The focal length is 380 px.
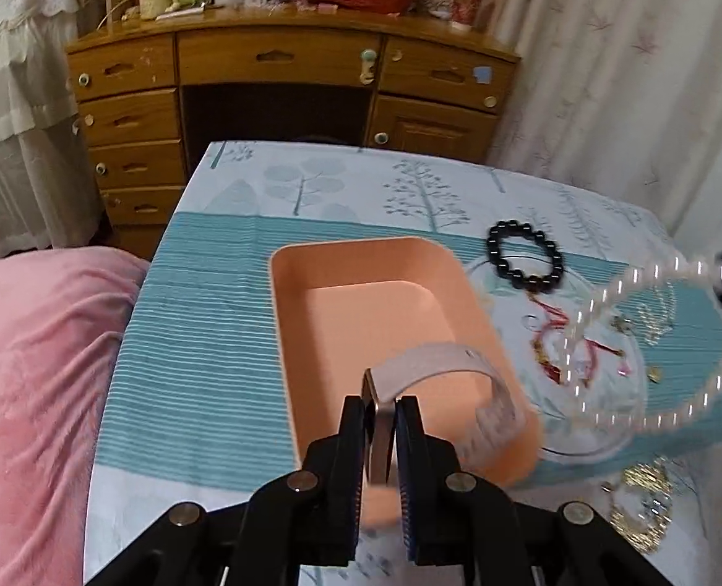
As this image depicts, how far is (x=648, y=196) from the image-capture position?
518mm

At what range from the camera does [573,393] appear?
0.252 m

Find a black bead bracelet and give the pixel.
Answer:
(524,261)

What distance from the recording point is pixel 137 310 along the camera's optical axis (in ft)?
0.818

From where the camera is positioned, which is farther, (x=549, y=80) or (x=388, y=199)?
(x=549, y=80)

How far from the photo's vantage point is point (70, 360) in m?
0.353

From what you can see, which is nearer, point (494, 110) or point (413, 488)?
point (413, 488)

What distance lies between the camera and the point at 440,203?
14.78 inches

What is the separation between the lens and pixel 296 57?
76.1cm

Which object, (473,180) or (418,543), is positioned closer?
(418,543)

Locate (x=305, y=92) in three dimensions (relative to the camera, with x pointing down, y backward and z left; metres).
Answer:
(-0.497, -0.845, 0.139)

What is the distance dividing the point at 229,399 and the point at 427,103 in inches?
34.76

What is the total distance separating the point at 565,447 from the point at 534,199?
30.1cm

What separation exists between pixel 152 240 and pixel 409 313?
3.764 ft

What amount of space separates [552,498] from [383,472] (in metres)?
0.156

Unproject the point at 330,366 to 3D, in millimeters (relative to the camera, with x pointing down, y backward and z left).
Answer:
(48, -243, 20)

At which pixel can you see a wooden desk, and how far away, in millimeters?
(284, 60), 764 millimeters

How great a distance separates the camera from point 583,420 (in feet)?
0.779

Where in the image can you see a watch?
(438, 373)

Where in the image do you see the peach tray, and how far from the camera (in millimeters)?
(313, 277), 271 millimeters

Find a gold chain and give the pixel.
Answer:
[642, 505]

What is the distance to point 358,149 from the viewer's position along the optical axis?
42.4 centimetres
